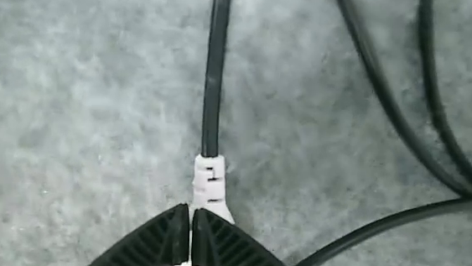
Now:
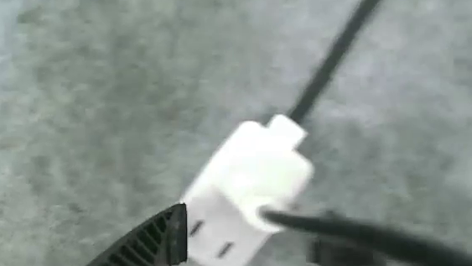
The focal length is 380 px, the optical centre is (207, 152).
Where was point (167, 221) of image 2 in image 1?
on the gripper
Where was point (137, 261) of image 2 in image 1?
on the gripper
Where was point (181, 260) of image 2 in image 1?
on the gripper
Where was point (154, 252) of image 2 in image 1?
on the gripper
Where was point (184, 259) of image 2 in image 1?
on the gripper
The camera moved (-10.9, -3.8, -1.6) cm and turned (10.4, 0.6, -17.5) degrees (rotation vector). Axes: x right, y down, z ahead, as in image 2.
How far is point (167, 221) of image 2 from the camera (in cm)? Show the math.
Same point in image 1: it moves with the camera, so can't triangulate
Estimated depth ≈ 11.9 cm
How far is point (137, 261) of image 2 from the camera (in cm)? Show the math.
Same point in image 1: it moves with the camera, so can't triangulate
Estimated depth ≈ 10.2 cm
